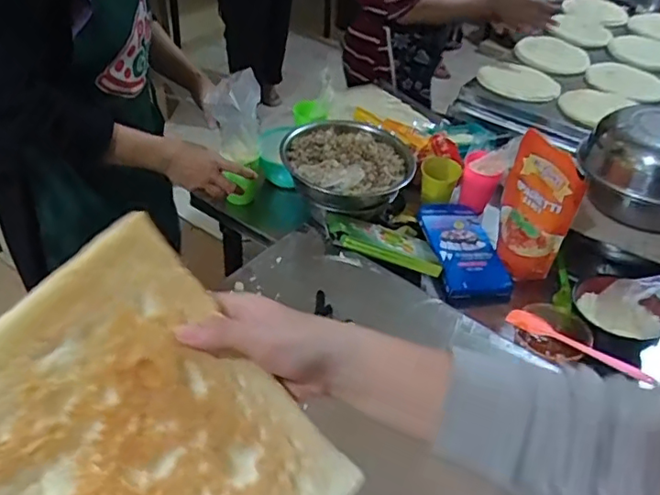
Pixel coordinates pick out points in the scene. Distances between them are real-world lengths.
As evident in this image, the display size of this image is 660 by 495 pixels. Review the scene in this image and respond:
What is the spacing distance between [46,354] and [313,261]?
610 millimetres

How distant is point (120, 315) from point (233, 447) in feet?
0.379

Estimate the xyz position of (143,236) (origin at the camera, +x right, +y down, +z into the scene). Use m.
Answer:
(-0.116, -0.007, 0.362)

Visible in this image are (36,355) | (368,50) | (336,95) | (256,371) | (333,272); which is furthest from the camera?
(368,50)

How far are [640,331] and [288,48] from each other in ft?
6.285

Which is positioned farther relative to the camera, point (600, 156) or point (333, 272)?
point (600, 156)

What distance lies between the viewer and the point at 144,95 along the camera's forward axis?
995 millimetres

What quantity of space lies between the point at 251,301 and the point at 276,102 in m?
2.393

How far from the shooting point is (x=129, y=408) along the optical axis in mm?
345

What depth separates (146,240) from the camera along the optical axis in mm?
363

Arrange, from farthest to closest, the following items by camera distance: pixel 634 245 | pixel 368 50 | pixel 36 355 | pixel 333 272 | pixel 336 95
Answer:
pixel 368 50, pixel 336 95, pixel 634 245, pixel 333 272, pixel 36 355

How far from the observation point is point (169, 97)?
2.452 m

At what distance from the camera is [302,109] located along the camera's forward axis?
1.201m

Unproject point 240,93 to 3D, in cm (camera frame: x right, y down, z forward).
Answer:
(-14.1, -24.4, 92.3)

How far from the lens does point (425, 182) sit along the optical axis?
3.733 ft

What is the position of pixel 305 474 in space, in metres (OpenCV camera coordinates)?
(-0.017, 0.161, 0.414)

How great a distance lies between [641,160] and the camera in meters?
0.962

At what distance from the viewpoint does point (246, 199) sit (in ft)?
3.750

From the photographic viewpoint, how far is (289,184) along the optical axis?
114.0 cm

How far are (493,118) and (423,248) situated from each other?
0.526 metres

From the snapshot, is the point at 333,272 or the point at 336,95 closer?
the point at 333,272

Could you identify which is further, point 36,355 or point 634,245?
point 634,245

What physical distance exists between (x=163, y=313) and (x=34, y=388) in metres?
0.083
